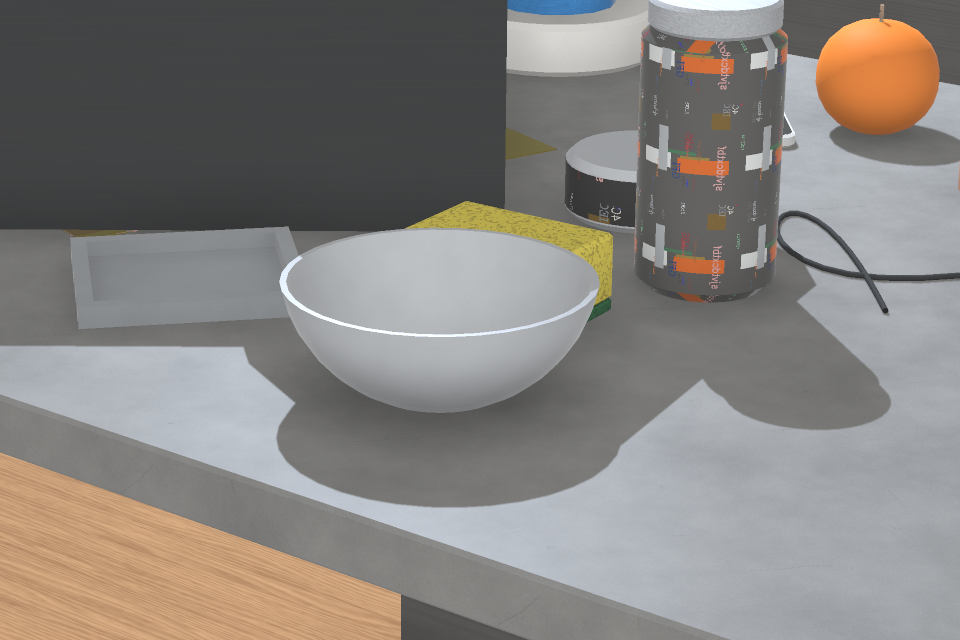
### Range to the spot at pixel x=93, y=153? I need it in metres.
1.33

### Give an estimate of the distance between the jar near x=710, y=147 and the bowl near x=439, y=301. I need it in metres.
0.15

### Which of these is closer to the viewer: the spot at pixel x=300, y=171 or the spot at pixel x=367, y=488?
spot at pixel x=367, y=488

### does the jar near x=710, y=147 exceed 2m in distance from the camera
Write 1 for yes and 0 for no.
0

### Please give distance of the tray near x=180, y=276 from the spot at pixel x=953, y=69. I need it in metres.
0.78

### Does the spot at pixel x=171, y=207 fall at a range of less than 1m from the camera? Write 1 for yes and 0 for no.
0

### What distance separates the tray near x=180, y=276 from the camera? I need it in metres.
1.27

